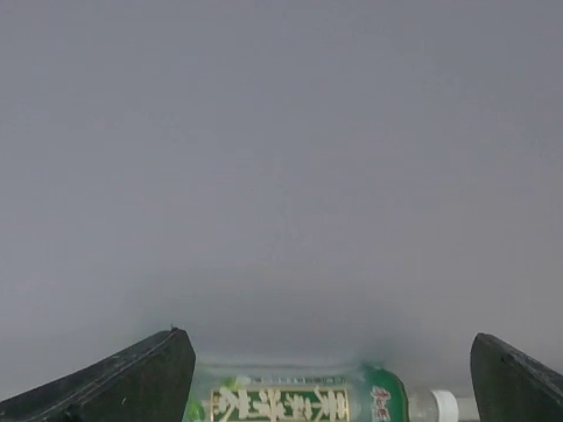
Identify whether the bottle is left or right of the gripper in the image.
Answer: left
Distance from the jaw tips to the bottle along the approach axis?
Answer: 0.051 metres
